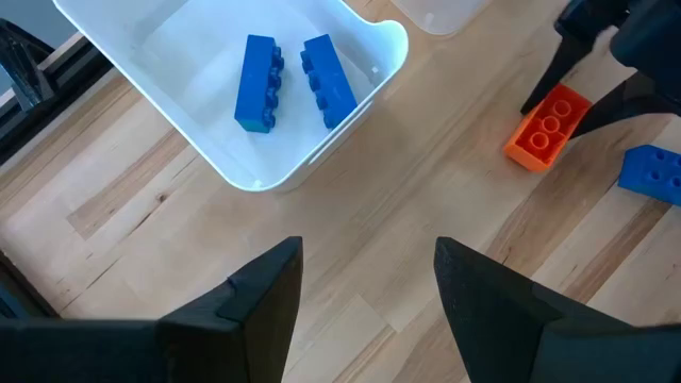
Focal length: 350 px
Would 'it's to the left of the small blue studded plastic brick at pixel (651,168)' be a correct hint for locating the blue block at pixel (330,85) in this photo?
Yes.
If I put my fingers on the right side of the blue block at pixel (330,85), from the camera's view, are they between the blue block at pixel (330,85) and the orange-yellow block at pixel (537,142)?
Yes.
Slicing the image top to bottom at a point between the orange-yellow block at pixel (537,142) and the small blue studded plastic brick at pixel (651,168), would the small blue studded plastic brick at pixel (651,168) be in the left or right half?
Right.
